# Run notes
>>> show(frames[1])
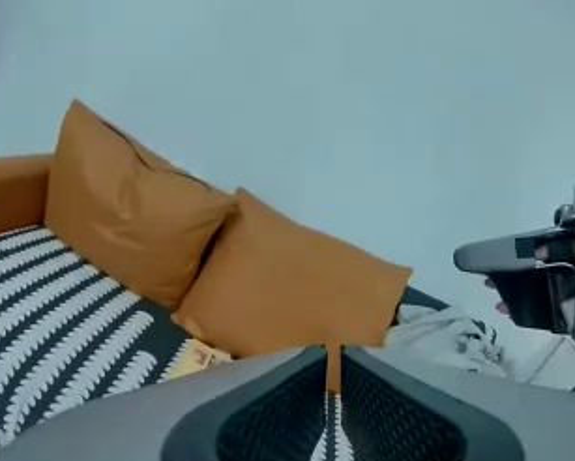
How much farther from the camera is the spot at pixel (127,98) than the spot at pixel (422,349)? 12.6cm
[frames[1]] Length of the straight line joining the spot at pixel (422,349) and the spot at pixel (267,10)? 105.5cm
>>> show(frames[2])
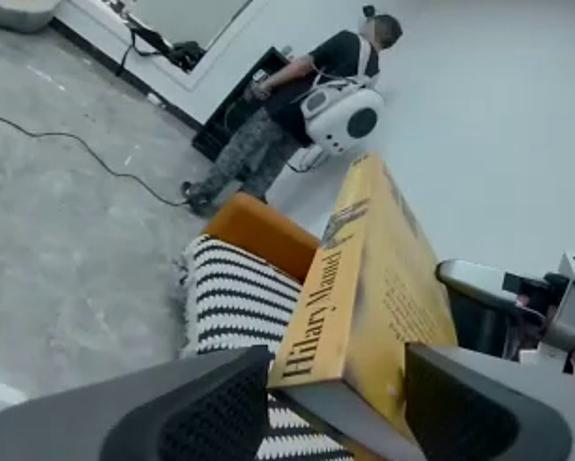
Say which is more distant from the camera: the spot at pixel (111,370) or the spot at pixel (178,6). the spot at pixel (178,6)
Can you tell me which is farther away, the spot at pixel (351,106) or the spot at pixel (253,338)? the spot at pixel (351,106)
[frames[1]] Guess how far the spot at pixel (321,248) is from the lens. 71.4cm
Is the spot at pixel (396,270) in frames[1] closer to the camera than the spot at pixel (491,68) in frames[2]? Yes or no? yes
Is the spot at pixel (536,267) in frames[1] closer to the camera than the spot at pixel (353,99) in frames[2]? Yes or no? yes
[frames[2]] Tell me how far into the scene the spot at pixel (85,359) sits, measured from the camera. 75.4cm
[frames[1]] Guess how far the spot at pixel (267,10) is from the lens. 69.8cm
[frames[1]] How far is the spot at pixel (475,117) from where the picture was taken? 66.8cm
